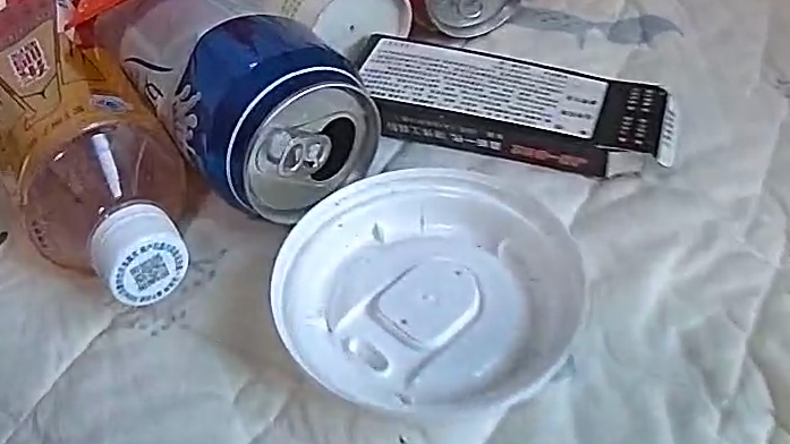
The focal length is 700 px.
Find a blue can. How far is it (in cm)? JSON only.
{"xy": [266, 108], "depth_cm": 21.0}
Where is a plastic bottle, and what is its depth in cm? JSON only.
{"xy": [96, 180], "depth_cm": 21.6}
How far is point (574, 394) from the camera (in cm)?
20.1
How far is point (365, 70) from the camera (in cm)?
27.5
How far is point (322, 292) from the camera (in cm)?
23.3
